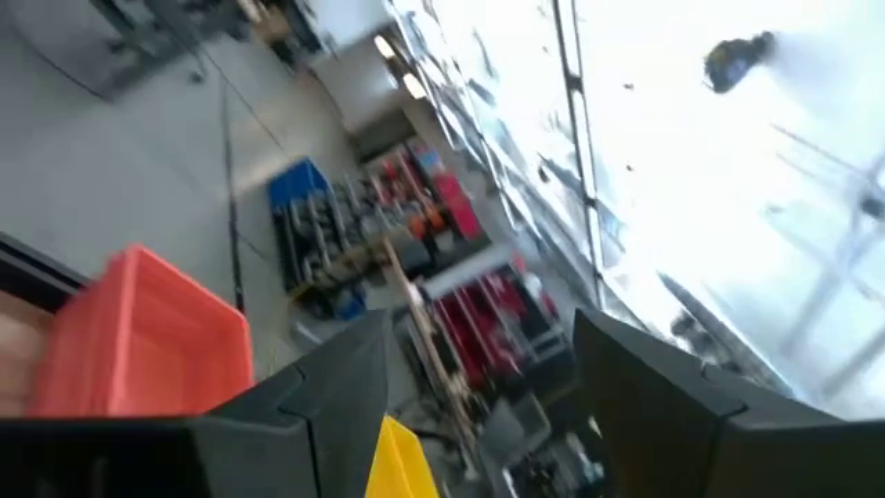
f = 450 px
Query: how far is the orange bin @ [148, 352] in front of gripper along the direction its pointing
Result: 18.7 centimeters
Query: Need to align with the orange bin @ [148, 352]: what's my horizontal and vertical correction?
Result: left: 23.2 centimeters, then down: 12.6 centimeters
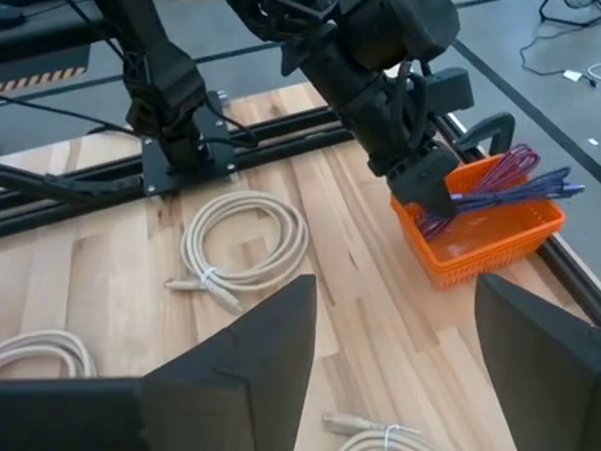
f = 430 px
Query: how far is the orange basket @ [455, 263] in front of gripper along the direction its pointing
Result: 27.2 centimeters
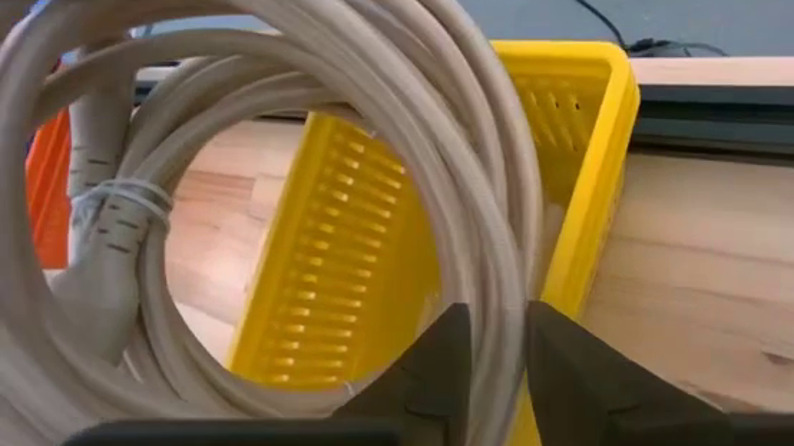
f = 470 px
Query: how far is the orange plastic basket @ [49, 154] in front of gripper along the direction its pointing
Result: 22.2 centimeters
